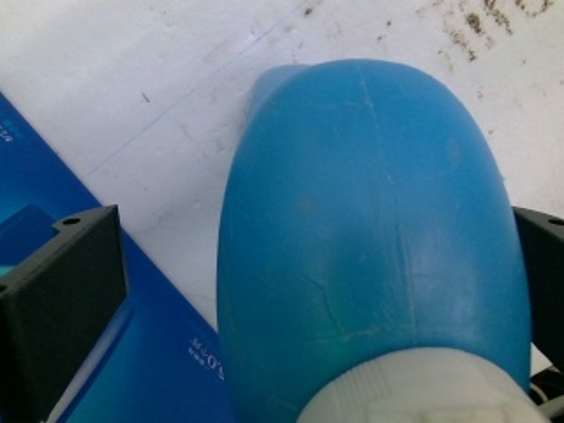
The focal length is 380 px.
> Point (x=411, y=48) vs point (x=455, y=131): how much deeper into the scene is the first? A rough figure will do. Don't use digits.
one hundred forty-three millimetres
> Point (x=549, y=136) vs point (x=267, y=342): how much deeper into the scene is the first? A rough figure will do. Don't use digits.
one hundred sixty-five millimetres
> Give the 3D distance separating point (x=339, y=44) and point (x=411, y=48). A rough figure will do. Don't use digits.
thirty-eight millimetres
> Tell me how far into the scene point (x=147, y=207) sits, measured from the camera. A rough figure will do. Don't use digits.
two hundred eighteen millimetres
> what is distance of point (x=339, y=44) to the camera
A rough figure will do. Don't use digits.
one hundred ninety-eight millimetres
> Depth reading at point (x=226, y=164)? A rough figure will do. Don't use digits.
two hundred fourteen millimetres
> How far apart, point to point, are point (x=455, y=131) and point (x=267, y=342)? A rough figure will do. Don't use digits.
forty-two millimetres
